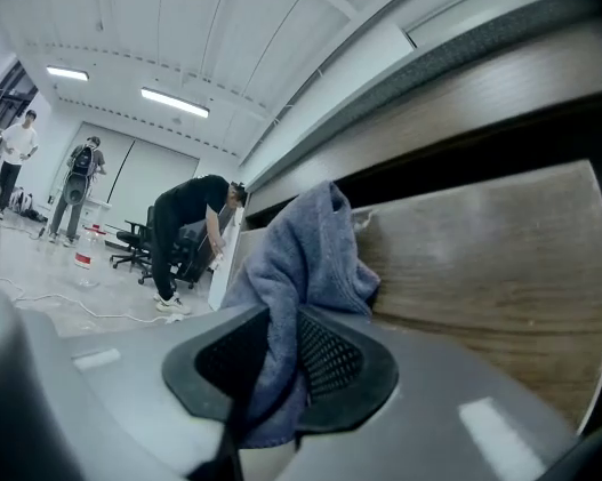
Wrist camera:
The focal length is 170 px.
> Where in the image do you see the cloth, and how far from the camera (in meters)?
x=298, y=265, 0.11 m
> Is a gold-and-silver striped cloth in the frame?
No.
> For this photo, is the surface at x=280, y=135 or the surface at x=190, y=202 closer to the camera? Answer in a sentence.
Of the surface at x=280, y=135 and the surface at x=190, y=202, nearest the camera position is the surface at x=190, y=202.
